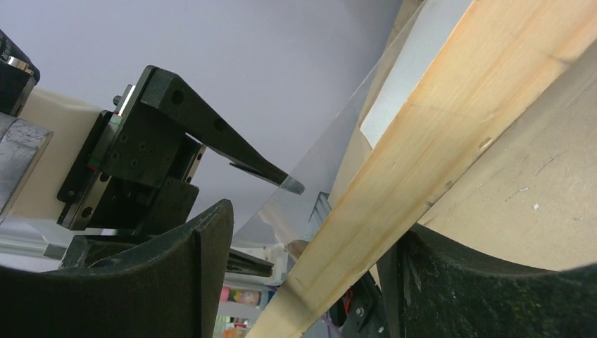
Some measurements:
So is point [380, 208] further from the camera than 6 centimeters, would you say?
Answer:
Yes.
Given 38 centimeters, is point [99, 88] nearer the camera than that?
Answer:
No.
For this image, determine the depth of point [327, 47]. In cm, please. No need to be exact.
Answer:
69 centimeters.
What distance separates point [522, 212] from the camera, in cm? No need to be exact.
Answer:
30 centimeters.
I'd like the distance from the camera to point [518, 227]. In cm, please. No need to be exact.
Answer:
30 centimeters.
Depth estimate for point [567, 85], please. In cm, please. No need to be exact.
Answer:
29 centimeters.
